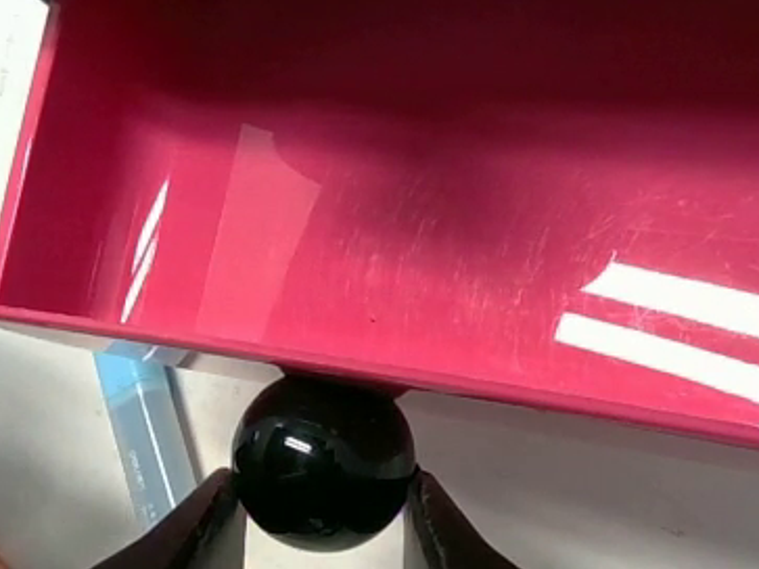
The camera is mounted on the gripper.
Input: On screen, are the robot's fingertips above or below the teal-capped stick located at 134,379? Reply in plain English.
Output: In the picture, the robot's fingertips are below the teal-capped stick located at 134,379.
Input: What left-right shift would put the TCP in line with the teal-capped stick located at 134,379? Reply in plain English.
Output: Estimate: 69 millimeters left.
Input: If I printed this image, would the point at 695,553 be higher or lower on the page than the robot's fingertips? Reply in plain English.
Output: The point at 695,553 is lower in the image.
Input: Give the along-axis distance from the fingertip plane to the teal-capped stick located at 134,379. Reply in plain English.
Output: Approx. 95 millimeters.
